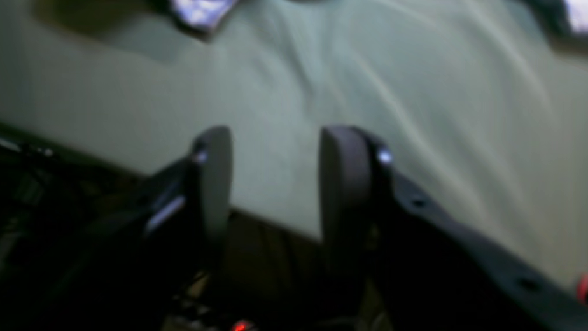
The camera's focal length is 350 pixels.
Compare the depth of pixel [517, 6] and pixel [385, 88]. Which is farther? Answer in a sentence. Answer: Pixel [517, 6] lies farther out.
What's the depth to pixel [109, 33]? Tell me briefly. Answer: Estimated at 26.1 cm.
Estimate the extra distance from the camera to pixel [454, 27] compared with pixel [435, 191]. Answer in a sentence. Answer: My estimate is 4.8 cm.
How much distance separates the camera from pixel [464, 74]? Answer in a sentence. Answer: The camera is 29.9 cm from pixel [464, 74].
